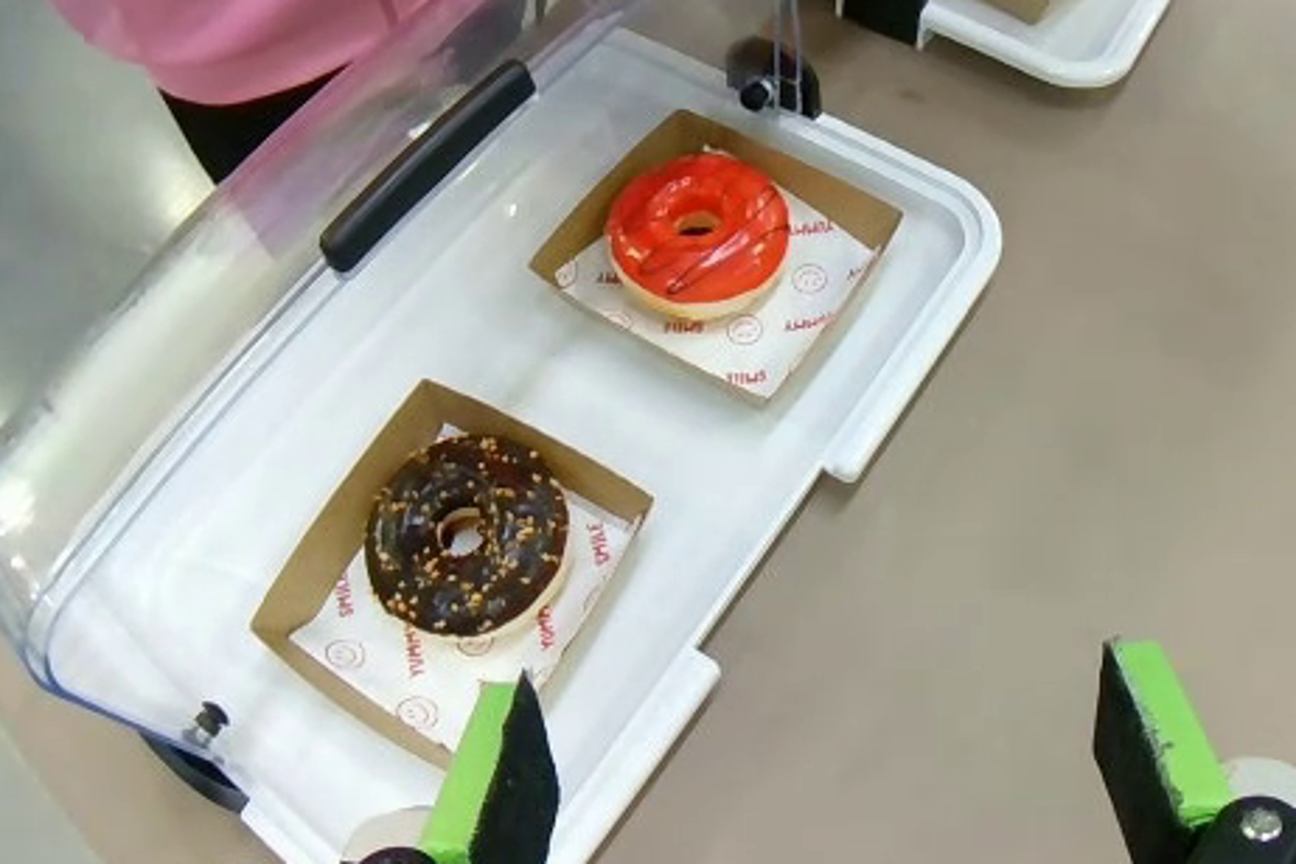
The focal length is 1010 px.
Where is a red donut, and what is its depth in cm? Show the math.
Pixel: (699, 228)
Edges: (607, 235), (786, 235)
Span in pixels = 786 - 607 = 179 px
Physical span: about 8.8 cm
Distance from the camera = focal length * physical span / span in pixels = 1010 * 8.8 / 179 = 49.7 cm
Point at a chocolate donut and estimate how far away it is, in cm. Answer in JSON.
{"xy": [481, 489], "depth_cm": 41.9}
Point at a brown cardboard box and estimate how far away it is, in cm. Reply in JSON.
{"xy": [338, 537], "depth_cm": 41.9}
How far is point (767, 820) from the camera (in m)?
0.390
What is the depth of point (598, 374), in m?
0.488
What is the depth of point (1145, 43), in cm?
62.9
